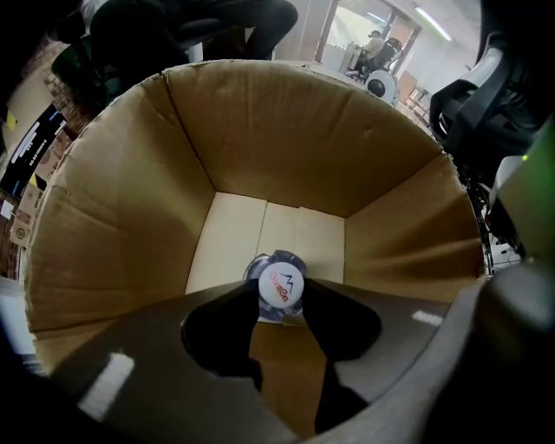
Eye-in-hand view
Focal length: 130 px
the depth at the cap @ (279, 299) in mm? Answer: 83 mm
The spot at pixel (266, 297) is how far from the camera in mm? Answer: 84 mm
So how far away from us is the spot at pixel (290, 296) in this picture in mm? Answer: 85 mm
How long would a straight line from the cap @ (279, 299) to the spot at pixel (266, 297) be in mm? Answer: 9 mm
